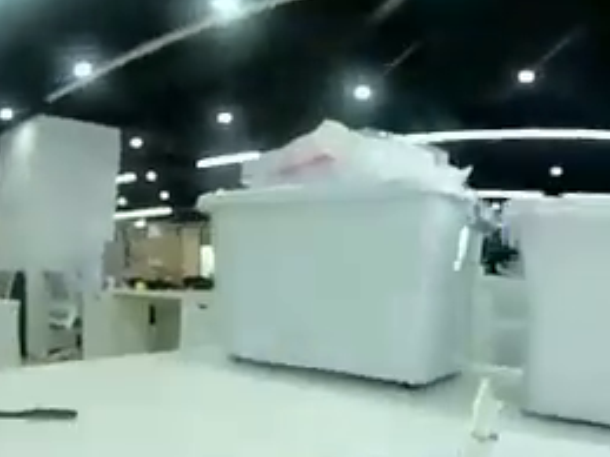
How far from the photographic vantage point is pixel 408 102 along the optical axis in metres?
4.875

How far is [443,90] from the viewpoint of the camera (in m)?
4.584

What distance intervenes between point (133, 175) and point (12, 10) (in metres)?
2.768

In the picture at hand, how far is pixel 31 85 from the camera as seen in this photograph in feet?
13.999

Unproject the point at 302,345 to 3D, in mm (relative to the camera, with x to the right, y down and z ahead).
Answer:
(-2, 172, 726)

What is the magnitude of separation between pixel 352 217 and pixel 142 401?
36.2 cm

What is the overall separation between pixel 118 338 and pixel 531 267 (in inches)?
145.91

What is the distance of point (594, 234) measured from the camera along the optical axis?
18.40 inches

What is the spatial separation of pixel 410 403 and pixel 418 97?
4.577 metres

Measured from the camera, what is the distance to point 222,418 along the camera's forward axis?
0.458 meters

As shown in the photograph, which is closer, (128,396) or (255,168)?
(128,396)

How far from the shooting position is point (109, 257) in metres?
4.089

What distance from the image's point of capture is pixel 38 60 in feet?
12.647

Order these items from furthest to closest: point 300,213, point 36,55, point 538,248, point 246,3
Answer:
point 36,55
point 246,3
point 300,213
point 538,248

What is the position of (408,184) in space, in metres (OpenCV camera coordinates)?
(0.132, -0.058, 0.628)

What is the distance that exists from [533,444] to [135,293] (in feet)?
11.720

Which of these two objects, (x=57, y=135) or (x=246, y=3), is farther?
(x=57, y=135)

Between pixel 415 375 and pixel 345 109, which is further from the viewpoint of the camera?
pixel 345 109

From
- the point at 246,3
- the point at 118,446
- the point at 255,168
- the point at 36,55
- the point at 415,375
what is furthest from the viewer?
the point at 36,55

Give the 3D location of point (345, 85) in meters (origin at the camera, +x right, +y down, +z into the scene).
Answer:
(0.414, -1.387, 4.701)

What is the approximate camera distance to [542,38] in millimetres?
3481

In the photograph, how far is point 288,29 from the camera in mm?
3863

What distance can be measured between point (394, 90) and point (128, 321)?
322.7cm
